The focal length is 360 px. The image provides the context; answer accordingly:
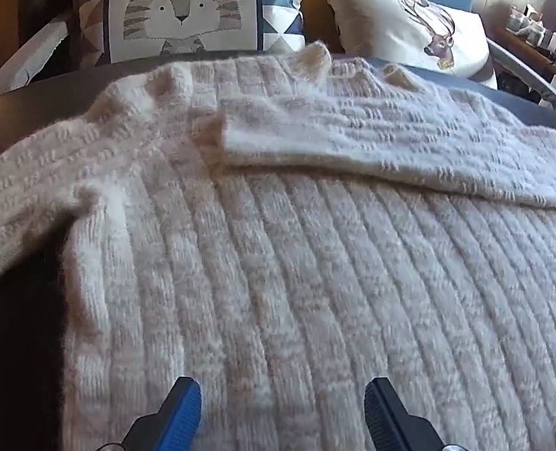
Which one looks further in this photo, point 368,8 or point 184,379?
point 368,8

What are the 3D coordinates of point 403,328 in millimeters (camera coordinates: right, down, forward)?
(54, 43, 140)

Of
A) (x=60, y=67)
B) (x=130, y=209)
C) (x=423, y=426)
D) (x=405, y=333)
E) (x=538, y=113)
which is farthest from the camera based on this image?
(x=60, y=67)

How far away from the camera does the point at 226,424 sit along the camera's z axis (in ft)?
0.358

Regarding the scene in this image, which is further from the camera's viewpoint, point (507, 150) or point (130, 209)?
point (507, 150)

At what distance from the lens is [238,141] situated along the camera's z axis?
20.1 cm

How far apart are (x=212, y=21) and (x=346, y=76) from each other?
49.6cm

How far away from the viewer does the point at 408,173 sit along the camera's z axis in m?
0.202

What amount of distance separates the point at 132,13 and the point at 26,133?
507 millimetres

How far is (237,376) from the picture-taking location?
122 millimetres

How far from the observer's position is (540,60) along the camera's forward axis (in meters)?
0.970

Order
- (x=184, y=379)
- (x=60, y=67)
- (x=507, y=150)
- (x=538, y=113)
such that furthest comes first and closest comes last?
(x=60, y=67) > (x=538, y=113) > (x=507, y=150) > (x=184, y=379)

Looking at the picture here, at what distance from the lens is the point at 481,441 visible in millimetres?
106

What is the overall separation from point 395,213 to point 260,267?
83 millimetres

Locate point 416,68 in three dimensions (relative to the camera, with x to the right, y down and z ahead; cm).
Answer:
(18.8, -22.7, 43.6)

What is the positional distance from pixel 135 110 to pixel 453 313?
24.1 centimetres

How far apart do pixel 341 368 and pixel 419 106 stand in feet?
0.803

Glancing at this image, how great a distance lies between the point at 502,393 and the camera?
120mm

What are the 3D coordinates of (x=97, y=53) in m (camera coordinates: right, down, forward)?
(-0.379, -0.387, 0.628)

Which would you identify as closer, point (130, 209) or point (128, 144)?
point (130, 209)

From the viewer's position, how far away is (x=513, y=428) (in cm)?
10.9

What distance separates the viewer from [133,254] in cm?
15.6

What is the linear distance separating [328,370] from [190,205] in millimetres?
107
